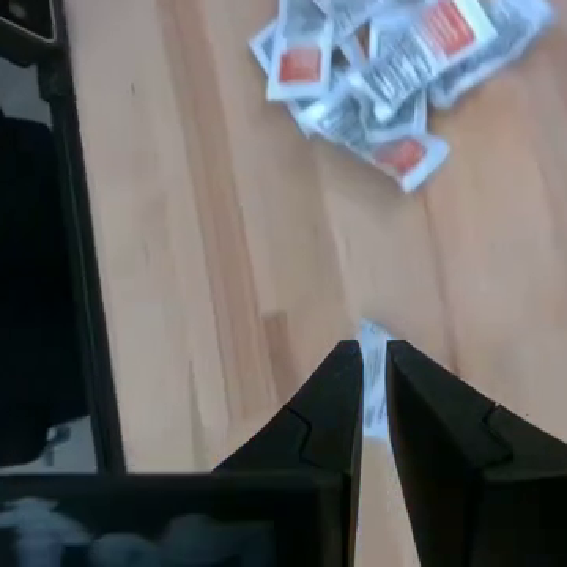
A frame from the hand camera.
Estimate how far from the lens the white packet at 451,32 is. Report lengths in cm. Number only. 20.7
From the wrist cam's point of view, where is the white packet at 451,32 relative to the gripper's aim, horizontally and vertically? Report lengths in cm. right 3.6 / up 7.6
